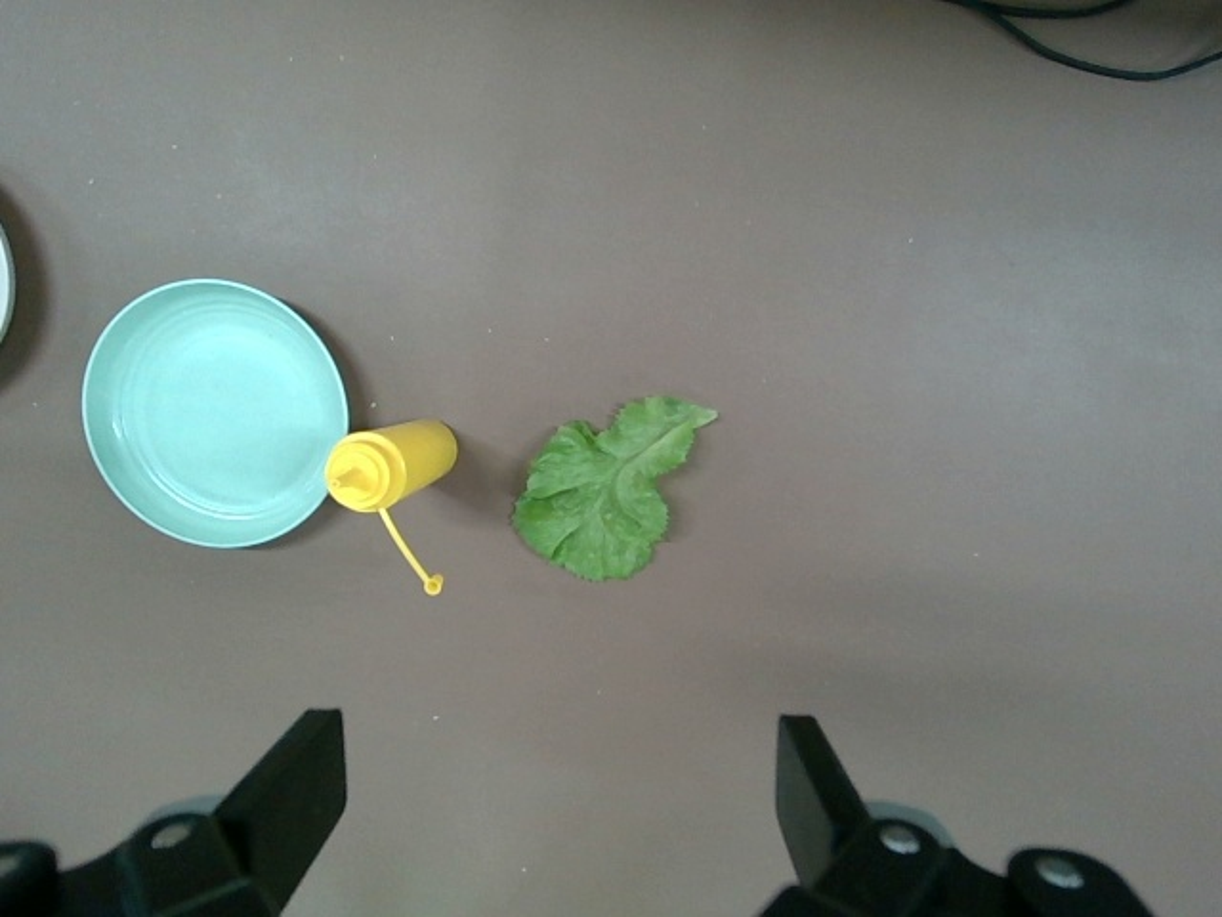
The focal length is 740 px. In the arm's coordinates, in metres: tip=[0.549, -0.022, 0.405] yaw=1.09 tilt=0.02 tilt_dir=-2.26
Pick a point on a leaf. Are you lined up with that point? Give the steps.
Leaf: at (592, 511)
Where the gripper would land: (608, 483)
Offset right in the image: about -0.012 m
Offset up in the image: about -0.021 m
Image right, in the arm's axes = (cos(yaw), sin(yaw)) = (cos(1.09), sin(1.09)) = (0.462, 0.887)
Image up, in the arm's axes = (-sin(yaw), cos(yaw)) = (-0.887, 0.462)
Move = offset right * image right + offset up * image up = -0.012 * (0.462, 0.887) + (-0.021) * (-0.887, 0.462) = (0.013, -0.020) m
Target = tip + move = (0.549, -0.022) + (0.013, -0.020) = (0.562, -0.042) m
Length of the move = sqrt(0.013^2 + (-0.020)^2) = 0.024 m
Lined up (within 0.02 m)? 0.024 >= 0.02, so no
